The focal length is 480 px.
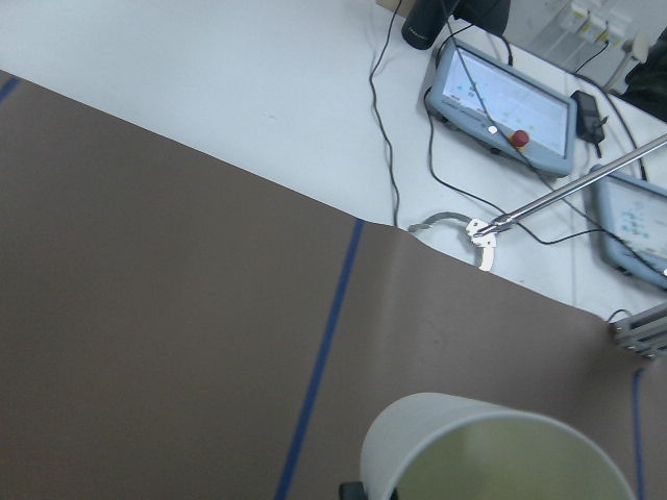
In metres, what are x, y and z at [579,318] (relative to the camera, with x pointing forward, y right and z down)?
(0.610, 0.310, 0.083)

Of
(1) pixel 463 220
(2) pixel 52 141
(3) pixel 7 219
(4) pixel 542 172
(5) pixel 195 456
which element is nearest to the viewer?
(5) pixel 195 456

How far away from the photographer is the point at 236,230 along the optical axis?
50.4 centimetres

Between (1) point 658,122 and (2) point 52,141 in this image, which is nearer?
(2) point 52,141

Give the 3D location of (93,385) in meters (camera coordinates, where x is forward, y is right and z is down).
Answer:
(0.394, -0.196, 0.108)

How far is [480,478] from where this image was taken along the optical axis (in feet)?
0.688

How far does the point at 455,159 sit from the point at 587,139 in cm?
34.9

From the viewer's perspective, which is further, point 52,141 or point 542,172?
point 542,172

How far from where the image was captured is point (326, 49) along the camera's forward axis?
33.45 inches

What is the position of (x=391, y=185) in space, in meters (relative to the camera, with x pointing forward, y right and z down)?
(0.753, 0.089, -0.104)

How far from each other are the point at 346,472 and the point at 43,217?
0.359m

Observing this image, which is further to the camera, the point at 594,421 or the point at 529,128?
the point at 529,128

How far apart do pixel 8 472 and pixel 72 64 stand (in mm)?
531

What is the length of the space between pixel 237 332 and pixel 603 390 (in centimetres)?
43.7

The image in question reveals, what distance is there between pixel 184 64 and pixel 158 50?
4.2 centimetres

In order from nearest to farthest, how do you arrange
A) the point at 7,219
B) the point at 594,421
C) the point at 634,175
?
the point at 7,219
the point at 594,421
the point at 634,175

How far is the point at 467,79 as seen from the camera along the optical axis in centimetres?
90.1

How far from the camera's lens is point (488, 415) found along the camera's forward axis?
0.203 metres

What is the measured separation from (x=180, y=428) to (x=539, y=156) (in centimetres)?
74.7

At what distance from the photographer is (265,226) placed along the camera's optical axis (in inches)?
20.37

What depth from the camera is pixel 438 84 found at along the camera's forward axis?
0.864 meters

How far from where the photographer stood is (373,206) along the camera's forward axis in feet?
2.366

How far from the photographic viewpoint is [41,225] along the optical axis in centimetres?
43.8
